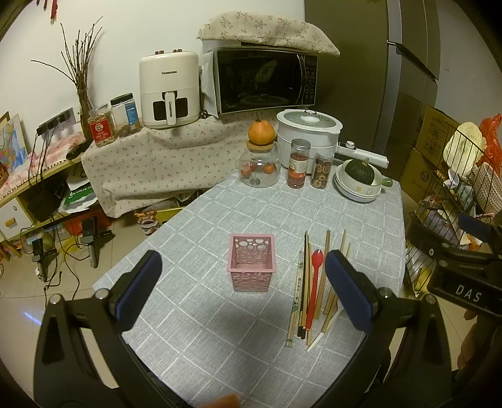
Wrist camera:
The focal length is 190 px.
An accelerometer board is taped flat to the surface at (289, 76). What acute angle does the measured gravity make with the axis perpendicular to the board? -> 90°
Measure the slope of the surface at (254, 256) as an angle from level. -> 90°
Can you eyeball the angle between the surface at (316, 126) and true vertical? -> 88°
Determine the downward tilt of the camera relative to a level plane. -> 42°
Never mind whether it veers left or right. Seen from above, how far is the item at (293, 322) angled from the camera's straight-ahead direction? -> 13°
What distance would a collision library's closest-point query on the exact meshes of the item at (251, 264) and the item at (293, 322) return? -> 52 mm
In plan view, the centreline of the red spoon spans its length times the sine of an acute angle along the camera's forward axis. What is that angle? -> 76°
